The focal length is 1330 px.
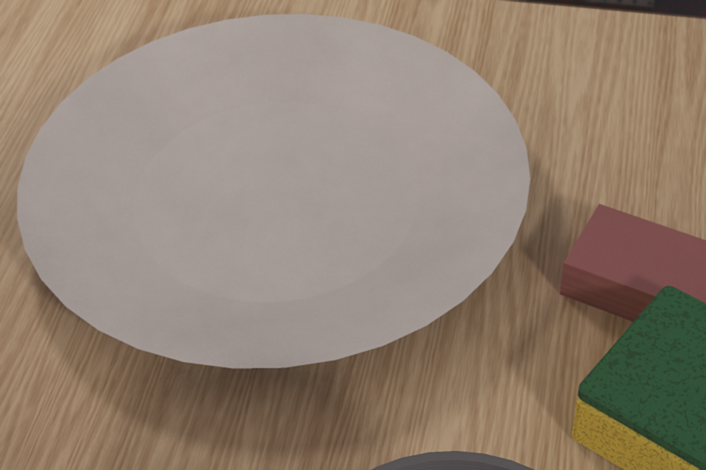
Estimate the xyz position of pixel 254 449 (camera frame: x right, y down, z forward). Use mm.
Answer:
(-34, 75, 465)

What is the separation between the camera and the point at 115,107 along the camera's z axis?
1.887 ft

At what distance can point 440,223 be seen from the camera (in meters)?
0.53

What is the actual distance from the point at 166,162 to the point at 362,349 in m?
0.14

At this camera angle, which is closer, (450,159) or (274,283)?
(274,283)

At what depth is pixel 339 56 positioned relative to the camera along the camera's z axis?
596 mm

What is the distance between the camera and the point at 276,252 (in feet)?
1.72

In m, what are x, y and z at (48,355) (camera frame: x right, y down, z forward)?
(-0.114, 0.045, 0.498)

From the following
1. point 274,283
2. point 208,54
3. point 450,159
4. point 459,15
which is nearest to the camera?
point 274,283

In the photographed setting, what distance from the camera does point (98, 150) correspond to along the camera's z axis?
0.56m

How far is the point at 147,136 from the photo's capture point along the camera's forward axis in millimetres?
571

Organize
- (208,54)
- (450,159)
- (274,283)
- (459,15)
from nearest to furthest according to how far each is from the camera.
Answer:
(274,283), (450,159), (208,54), (459,15)

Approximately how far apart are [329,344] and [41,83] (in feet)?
0.72

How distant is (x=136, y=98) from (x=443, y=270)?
16.7 centimetres

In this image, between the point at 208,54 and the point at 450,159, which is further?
the point at 208,54

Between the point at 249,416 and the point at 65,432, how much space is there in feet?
0.21

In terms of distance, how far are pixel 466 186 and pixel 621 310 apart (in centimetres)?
8.2

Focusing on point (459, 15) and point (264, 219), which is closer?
point (264, 219)

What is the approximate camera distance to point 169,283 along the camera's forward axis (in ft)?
1.68

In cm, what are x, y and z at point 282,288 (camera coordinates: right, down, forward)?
(-2.7, 2.1, 51.2)

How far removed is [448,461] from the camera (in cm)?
36.1

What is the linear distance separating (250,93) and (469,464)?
0.896 ft

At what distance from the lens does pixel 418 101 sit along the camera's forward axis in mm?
575
